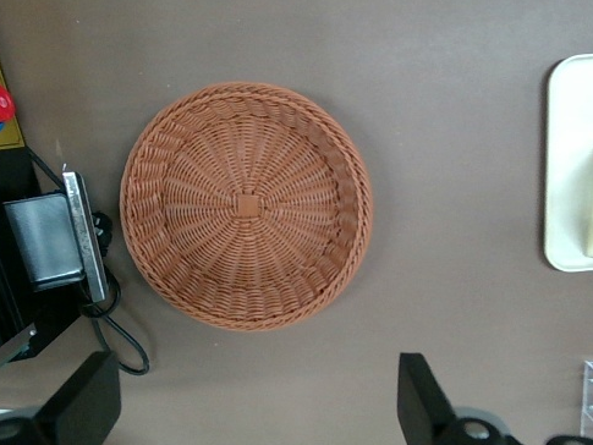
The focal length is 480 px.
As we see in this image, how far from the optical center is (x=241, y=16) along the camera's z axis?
54.9 cm

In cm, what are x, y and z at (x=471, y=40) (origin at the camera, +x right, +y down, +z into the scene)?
(20.6, -21.4, 54.9)

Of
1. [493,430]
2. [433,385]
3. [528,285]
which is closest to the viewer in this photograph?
[493,430]

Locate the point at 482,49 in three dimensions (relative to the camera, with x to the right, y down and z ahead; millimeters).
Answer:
(219, -205, 551)

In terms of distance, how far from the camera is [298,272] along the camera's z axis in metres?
0.604

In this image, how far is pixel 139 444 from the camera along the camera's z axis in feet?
2.256

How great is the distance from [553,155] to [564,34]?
0.142 metres

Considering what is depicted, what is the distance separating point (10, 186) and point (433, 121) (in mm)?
504

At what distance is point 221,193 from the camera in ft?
1.909

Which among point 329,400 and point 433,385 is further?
point 329,400

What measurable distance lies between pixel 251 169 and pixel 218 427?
37.3 centimetres

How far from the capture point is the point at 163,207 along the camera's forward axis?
0.591m

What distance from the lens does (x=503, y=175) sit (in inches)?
23.03

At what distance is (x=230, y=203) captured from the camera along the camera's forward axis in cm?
58.4

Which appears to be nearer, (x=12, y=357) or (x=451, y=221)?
(x=12, y=357)

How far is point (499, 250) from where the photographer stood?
607 mm

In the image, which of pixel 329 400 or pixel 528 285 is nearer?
pixel 528 285

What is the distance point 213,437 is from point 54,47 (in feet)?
1.830

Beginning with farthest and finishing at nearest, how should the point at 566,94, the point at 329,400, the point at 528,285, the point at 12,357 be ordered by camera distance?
the point at 329,400 > the point at 528,285 > the point at 566,94 > the point at 12,357

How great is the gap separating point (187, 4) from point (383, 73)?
245mm

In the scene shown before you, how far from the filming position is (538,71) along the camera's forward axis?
0.555 meters

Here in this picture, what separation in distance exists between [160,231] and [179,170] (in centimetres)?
8.0

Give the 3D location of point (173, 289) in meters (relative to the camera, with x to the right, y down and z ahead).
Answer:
(-0.150, 0.080, 0.578)
